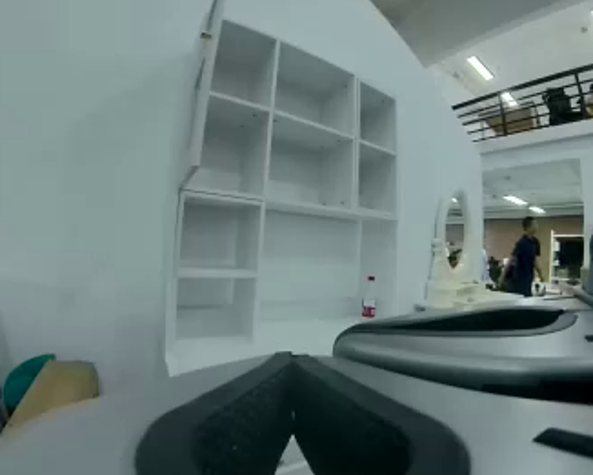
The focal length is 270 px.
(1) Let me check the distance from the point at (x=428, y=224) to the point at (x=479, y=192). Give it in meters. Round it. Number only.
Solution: 1.01
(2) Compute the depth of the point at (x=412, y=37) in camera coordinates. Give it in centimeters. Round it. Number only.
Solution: 391
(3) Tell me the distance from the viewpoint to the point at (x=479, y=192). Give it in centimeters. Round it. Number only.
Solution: 230
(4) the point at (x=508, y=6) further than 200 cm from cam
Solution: Yes
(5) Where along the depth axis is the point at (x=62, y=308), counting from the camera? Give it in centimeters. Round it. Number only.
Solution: 76
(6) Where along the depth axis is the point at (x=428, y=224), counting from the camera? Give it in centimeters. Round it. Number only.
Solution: 179
